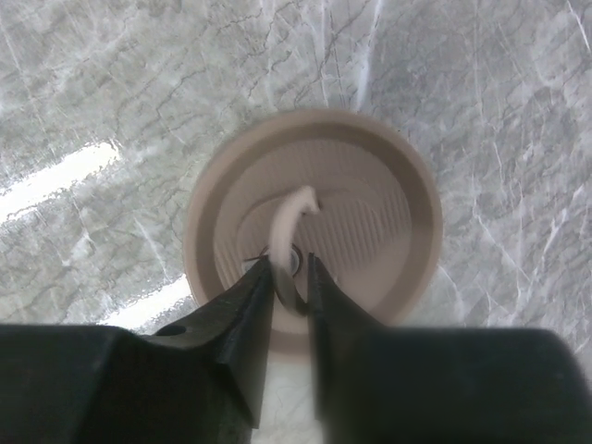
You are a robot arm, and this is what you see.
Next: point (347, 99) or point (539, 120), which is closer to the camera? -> point (347, 99)
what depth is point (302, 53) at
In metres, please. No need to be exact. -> about 0.15 m
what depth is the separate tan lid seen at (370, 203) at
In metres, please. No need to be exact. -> about 0.18 m
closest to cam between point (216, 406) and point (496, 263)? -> point (216, 406)
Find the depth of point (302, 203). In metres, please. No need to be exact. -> about 0.17 m
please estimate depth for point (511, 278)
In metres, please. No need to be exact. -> about 0.21 m
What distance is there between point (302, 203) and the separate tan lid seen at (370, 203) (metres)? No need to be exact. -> about 0.03 m
